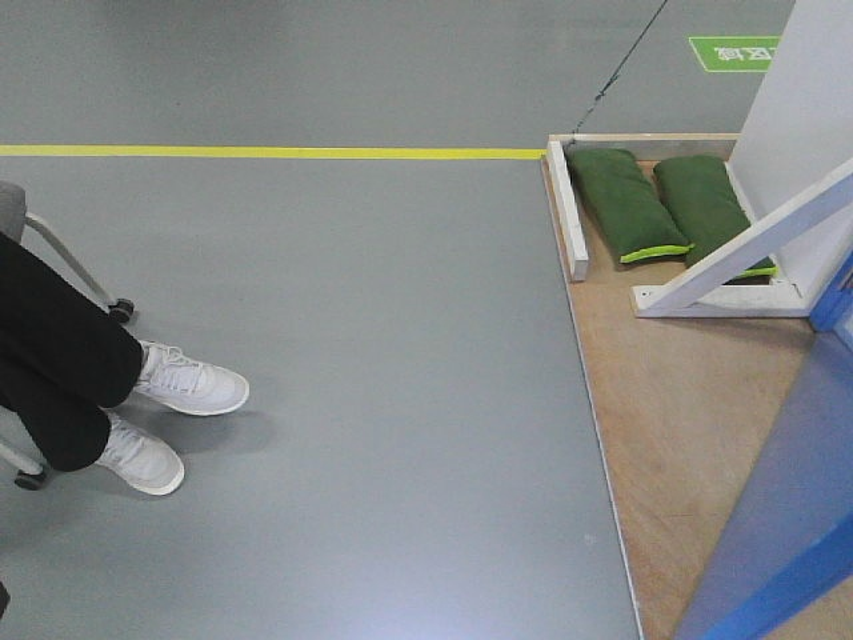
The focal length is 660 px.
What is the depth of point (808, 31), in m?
1.550
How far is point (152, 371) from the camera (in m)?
1.302
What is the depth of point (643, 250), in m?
1.733
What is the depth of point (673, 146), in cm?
205.0
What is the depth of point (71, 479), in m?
1.393
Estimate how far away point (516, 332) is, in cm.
163.2
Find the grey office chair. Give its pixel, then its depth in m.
(16, 222), 1.278 m
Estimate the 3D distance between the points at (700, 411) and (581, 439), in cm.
28.4
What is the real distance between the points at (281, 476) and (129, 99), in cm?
171.6
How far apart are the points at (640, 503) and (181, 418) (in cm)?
101.9
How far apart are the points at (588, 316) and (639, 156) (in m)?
0.680
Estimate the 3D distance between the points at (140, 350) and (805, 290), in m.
1.510
